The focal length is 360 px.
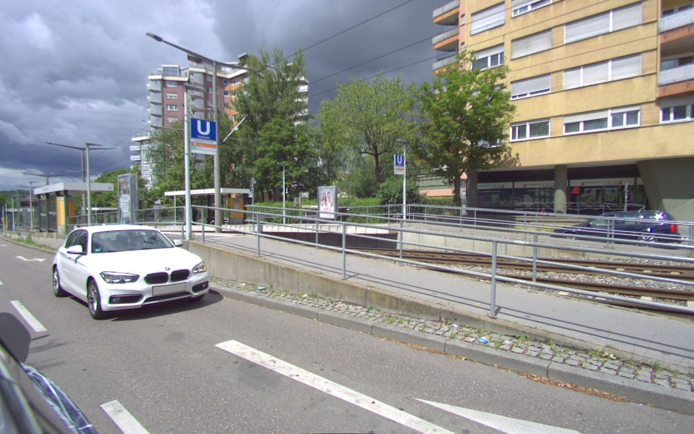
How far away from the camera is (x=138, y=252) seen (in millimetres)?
6242

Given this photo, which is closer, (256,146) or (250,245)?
(250,245)

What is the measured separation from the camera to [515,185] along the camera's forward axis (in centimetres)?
2801

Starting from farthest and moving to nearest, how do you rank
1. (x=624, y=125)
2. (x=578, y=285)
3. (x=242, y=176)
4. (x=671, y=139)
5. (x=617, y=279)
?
(x=242, y=176)
(x=624, y=125)
(x=671, y=139)
(x=617, y=279)
(x=578, y=285)

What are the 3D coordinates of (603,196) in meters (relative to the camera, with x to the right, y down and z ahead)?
(18.05, -1.31, 24.91)

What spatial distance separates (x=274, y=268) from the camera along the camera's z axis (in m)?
6.81

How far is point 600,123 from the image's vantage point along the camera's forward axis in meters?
21.7

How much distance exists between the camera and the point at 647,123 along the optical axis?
65.1 feet

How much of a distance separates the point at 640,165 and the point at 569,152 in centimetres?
383

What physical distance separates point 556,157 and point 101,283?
25.1 metres

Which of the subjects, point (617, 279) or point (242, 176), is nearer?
point (617, 279)

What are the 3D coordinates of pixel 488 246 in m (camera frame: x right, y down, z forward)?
(5.52, 1.11, 13.57)

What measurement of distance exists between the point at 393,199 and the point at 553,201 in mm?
11770

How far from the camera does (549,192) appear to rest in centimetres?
2695

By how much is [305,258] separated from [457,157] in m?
20.3

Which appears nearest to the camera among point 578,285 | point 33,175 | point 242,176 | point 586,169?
point 578,285

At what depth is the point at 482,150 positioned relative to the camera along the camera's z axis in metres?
26.4

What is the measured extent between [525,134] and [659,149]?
23.7 ft

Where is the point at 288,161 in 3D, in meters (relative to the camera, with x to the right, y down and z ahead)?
(-7.79, -7.73, 52.70)

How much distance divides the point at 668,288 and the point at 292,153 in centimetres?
4505

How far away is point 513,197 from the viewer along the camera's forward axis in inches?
1111

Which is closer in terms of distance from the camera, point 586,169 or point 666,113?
point 666,113

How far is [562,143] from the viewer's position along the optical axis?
74.7ft
